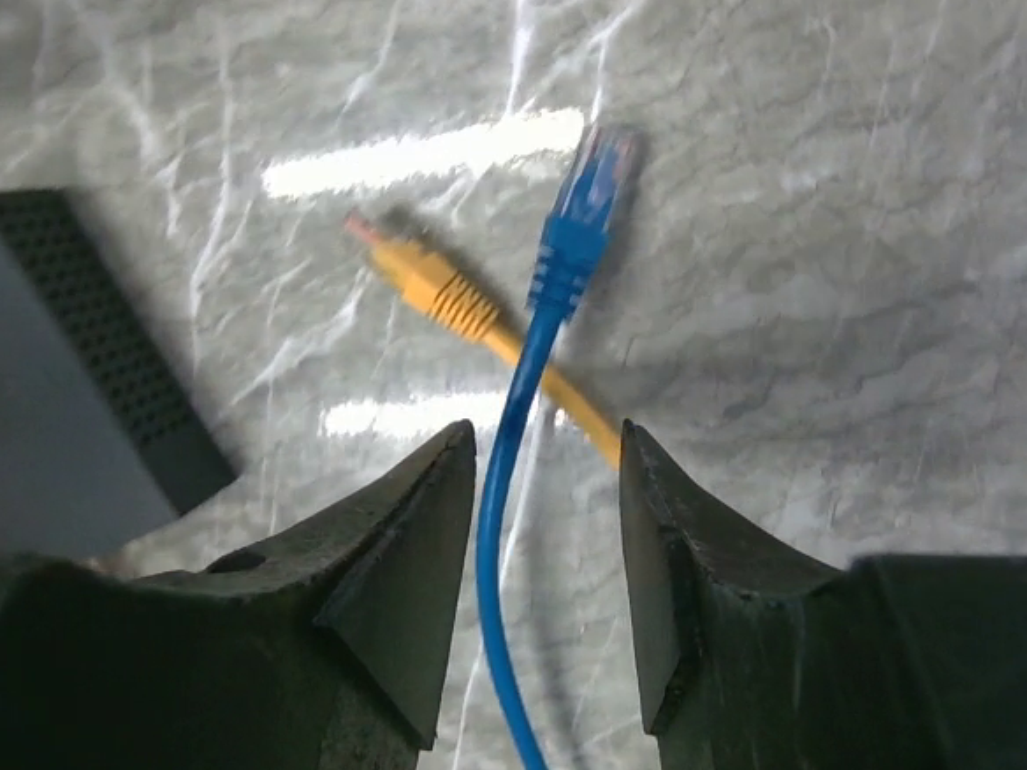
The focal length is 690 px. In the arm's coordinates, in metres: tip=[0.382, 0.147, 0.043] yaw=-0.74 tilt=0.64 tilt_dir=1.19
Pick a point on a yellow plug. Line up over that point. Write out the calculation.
Yellow plug: pixel (433, 287)
Going straight down, the gripper lands at: (576, 400)
Gap right in the picture ~ -0.033 m
Gap up in the picture ~ 0.028 m
Picture right, in the arm's axes = (cos(yaw), sin(yaw)) = (cos(-0.74), sin(-0.74)) = (0.738, -0.674)
Picture up, in the arm's axes = (-sin(yaw), cos(yaw)) = (0.674, 0.738)
Move = gap right * picture right + gap up * picture up = -0.033 * (0.738, -0.674) + 0.028 * (0.674, 0.738) = (-0.005, 0.043) m
Goal = tip + move = (0.382, 0.147) + (-0.005, 0.043) = (0.377, 0.190) m
Length of the move = sqrt((-0.005)**2 + 0.043**2) = 0.043 m
Lined up to begin with (within 0.02 m)? 0.043 >= 0.02, so no
